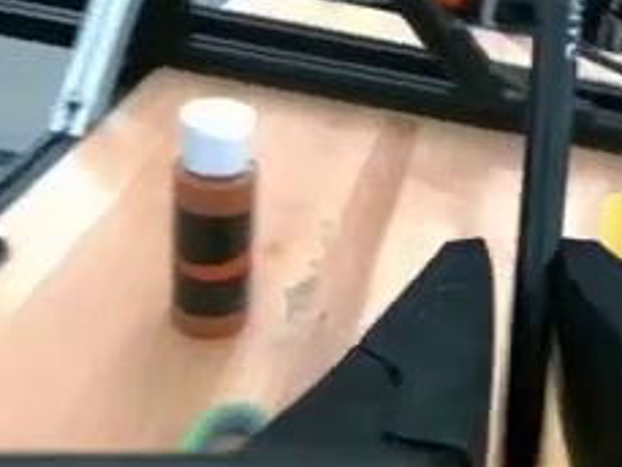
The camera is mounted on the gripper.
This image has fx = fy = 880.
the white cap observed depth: 34 centimetres
